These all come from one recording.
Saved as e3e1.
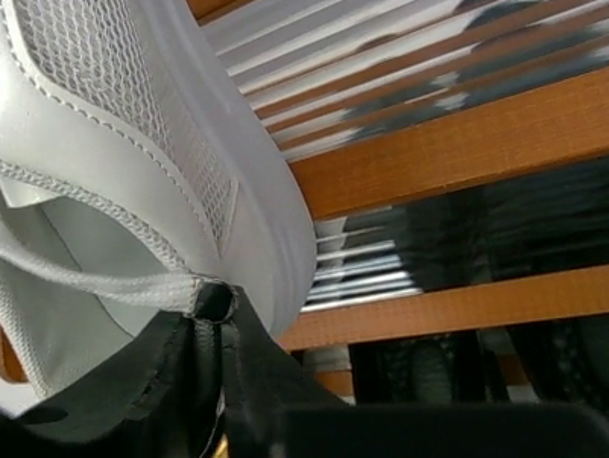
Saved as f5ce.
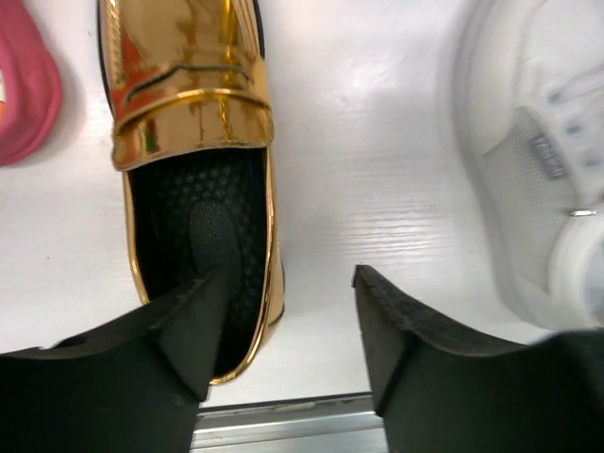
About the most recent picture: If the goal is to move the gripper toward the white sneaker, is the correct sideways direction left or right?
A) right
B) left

A) right

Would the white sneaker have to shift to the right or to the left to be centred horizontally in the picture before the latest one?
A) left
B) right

B) right

